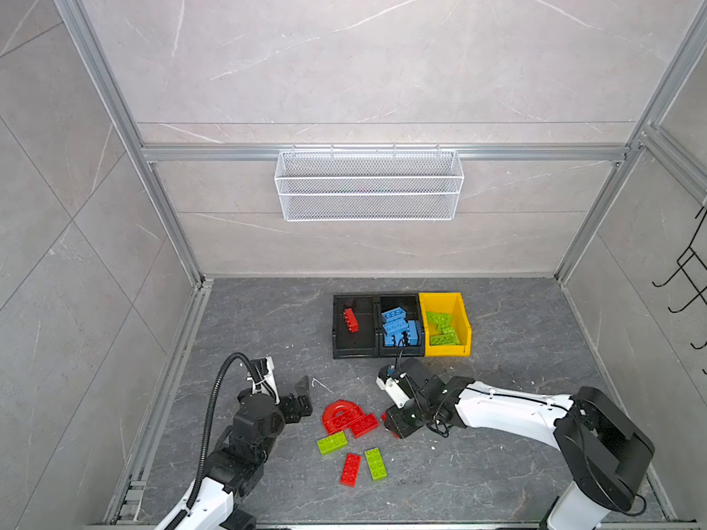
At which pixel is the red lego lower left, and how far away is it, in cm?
(351, 468), 83.5 cm
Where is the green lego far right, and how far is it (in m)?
(440, 321), 1.094 m
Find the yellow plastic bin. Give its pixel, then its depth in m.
(446, 323), 1.106 m
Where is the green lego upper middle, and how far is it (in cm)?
(446, 336), 105.5 cm
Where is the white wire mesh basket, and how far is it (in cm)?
(304, 192), 95.6 cm
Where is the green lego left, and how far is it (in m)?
(334, 442), 0.874 m
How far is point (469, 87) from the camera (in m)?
0.835
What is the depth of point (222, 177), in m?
0.991
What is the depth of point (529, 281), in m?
1.233
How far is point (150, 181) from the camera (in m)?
0.972
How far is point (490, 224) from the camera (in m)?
1.112
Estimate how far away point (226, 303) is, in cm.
116.7
